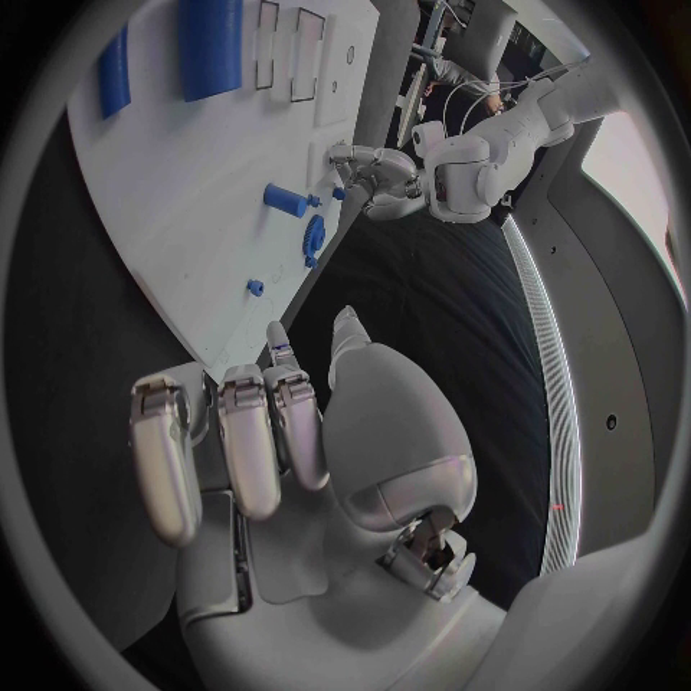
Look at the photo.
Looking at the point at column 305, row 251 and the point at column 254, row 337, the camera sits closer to the point at column 254, row 337.
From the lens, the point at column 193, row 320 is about 12.0 cm away.
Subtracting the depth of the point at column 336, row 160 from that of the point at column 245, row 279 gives -6.4 cm.
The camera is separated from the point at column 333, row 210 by 36.6 cm.
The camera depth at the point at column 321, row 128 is 18.9 cm.
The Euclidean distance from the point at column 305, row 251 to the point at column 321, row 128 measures 15.3 cm.
